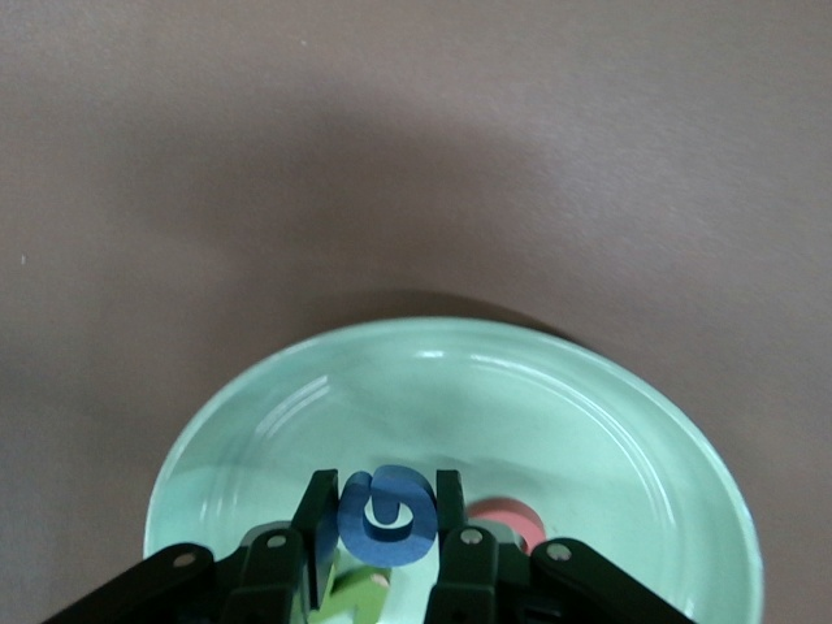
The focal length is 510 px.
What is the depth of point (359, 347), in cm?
15.4
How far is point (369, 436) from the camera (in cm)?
17.2
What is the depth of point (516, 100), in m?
0.144
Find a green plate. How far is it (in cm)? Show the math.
Position in the image: (547, 425)
Edges: (191, 422), (737, 490)
Apparent span = sqrt((737 - 191)**2 + (490 - 422)**2) = 550 px
Real span ~ 16.0 cm
Depth = focal length * real span / apparent span = 510 * 16.0 / 550 = 14.8 cm
